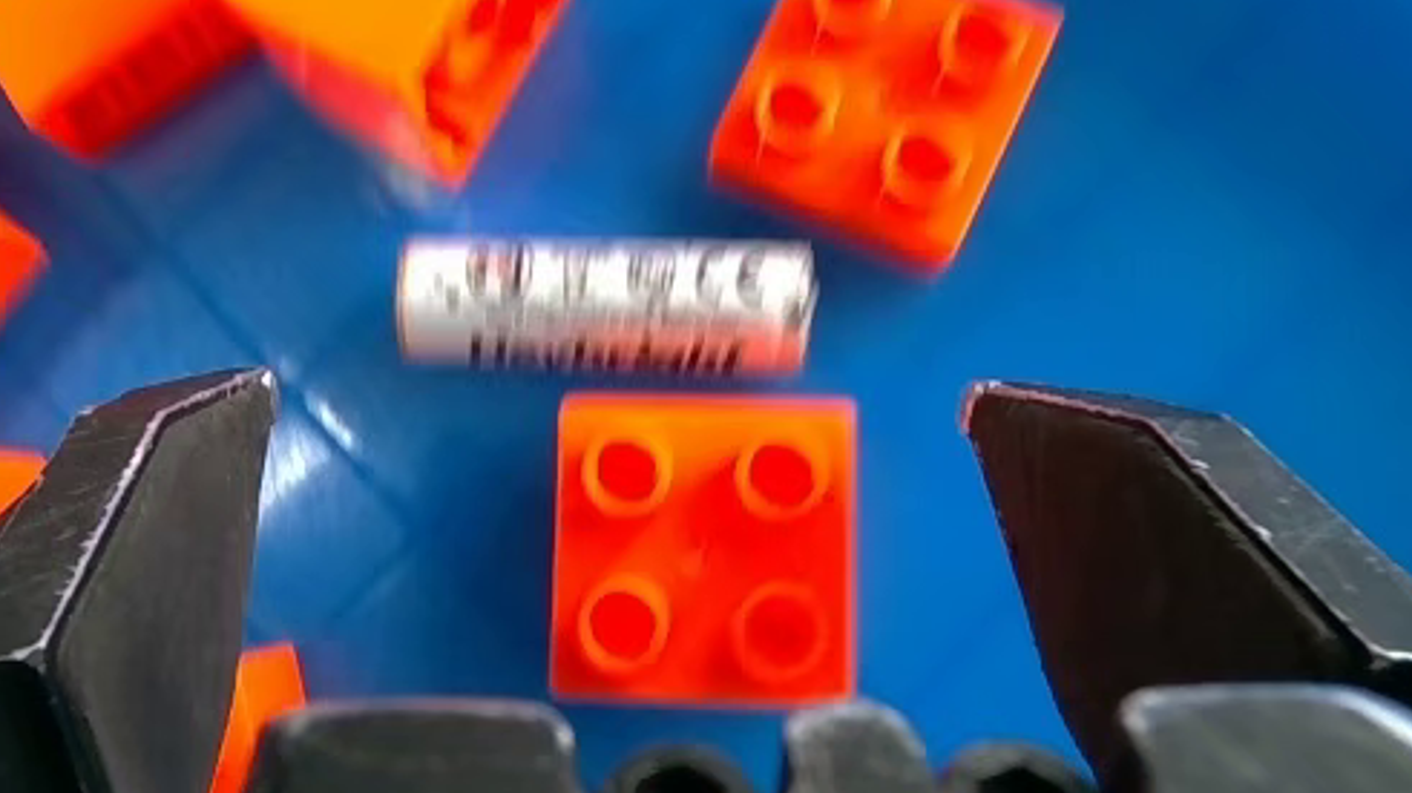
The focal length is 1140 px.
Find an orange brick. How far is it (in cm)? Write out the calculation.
Location: (708, 544)
Edge pixels: (700, 704), (707, 393)
Size in the image = √((707 - 700)² + (704 - 393)²) = 311 px
True size ≈ 3.2 cm
Distance = focal length × true size / size in the image = 1140 × 3.2 / 311 = 11.7 cm
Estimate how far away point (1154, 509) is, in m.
0.08
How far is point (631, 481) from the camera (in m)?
0.12
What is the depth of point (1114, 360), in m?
0.13
